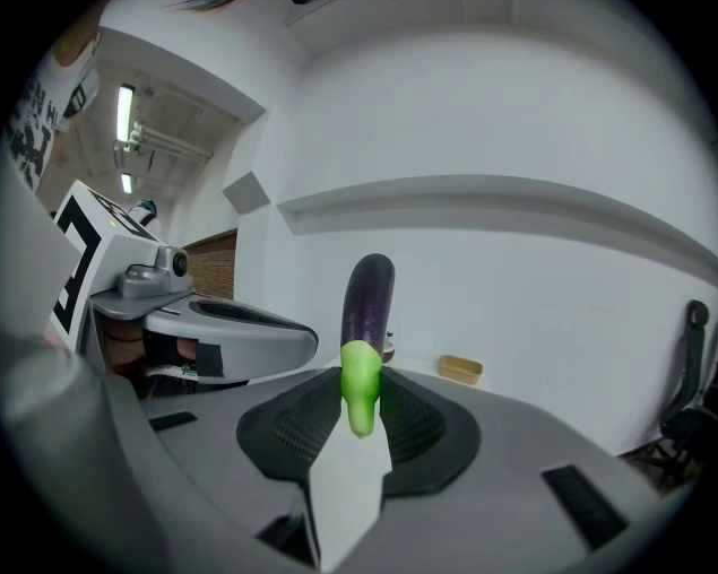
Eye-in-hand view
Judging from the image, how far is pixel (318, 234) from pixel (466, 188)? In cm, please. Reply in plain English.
Measured point to point, pixel (318, 234) and pixel (466, 188) are 77.5 centimetres apart.
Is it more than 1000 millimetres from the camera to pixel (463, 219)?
No
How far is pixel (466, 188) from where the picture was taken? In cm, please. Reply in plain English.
Looking through the camera, pixel (466, 188) is about 55.4 centimetres away.
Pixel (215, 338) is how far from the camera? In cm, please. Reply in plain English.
Pixel (215, 338) sits 6.9 centimetres from the camera.
